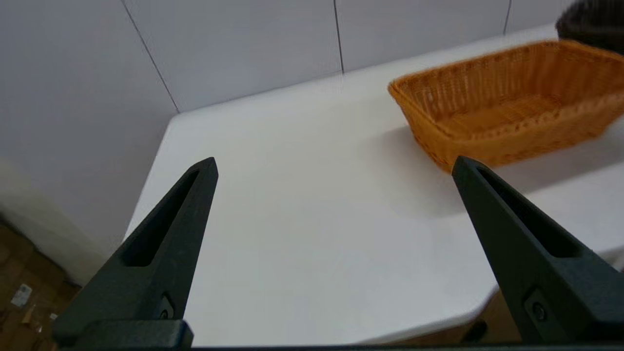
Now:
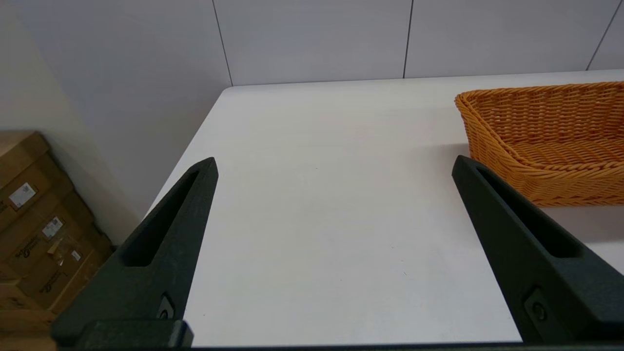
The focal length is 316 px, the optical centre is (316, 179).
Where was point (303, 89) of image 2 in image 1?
[249, 103]
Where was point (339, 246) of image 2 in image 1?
[308, 249]
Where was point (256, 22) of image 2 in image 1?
[187, 47]
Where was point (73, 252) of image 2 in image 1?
[51, 315]
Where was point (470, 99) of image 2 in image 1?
[400, 84]
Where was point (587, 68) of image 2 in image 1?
[504, 31]
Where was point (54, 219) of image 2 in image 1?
[22, 286]
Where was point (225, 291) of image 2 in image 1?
[209, 317]
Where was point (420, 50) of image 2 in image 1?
[352, 44]
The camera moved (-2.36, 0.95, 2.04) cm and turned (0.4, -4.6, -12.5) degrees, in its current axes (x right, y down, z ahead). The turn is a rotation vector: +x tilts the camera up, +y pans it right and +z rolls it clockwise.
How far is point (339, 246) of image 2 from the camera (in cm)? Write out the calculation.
In image 1: (308, 249)
Lens distortion: small
Corrected for the turn = (308, 249) rotated by (-0.4, 4.6, 12.5) degrees = (318, 251)
Shift in x = 318 - 339 = -21 px
Pixels from centre = 318 - 316 = 2 px
Depth = (focal length · move right - pixels from centre · move ahead) / shift = (316 · (-2.36) - 2 · 2.04) / (-21) = (-745.76 - 4.08) / (-21) = -749.84 / (-21) = 35.7 cm
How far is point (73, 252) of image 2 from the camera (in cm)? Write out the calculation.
In image 1: (51, 315)
Lens distortion: small
Corrected for the turn = (51, 315) rotated by (-0.4, 4.6, 12.5) degrees = (70, 255)
Shift in x = 70 - 73 = -3 px, too small to triangulate
Depth ≈ 93.6 cm
